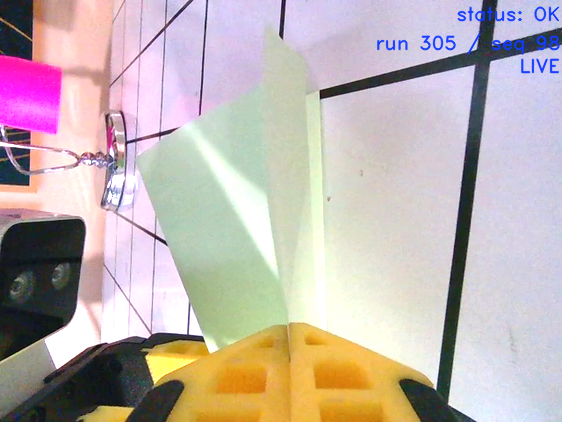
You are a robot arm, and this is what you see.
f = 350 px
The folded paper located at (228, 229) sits 0.14 m from the camera.
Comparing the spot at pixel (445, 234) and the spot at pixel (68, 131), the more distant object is the spot at pixel (68, 131).
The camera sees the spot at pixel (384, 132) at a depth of 0.12 m.
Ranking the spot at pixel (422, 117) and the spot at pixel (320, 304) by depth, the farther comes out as the spot at pixel (320, 304).
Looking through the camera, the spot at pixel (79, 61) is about 0.61 m away.
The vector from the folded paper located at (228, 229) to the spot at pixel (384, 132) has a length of 0.07 m.
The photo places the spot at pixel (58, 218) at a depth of 0.12 m.
